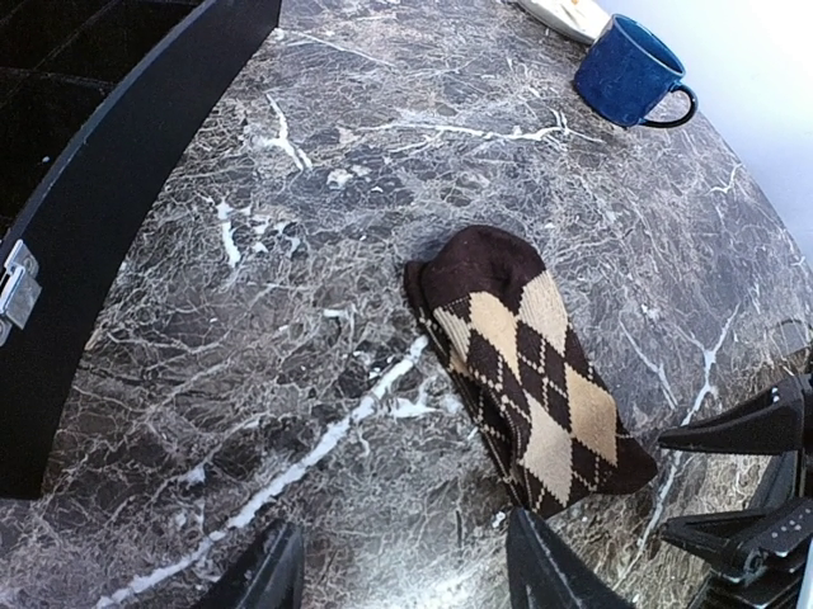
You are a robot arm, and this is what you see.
1. What side-to-side motion aligns the claw with the blue mug at (628, 72)? Roughly is fine. Tell me briefly.
That's 21 cm right.
2. Left of the end effector or right of it, where's the black divided box at (97, 145)? Tell me briefly.
Pretty sure it's left.
3. The sock at (487, 303) is on the left or the right of the end effector? Tell me briefly.
Right for the sock at (487, 303).
4. Say whether I should move up or down, in my camera's view, to point at the blue mug at (628, 72). Tell me briefly.
Up from the camera's view.
5. How far must the jaws travel forward to reach the level of the sock at (487, 303)? Roughly is fine. Tell me briefly.
That'd be 13 cm.
6. By how much should the gripper move forward to bring its tips level with the black divided box at (97, 145)? Roughly is fine. Tell me briefly.
Around 8 cm forward.
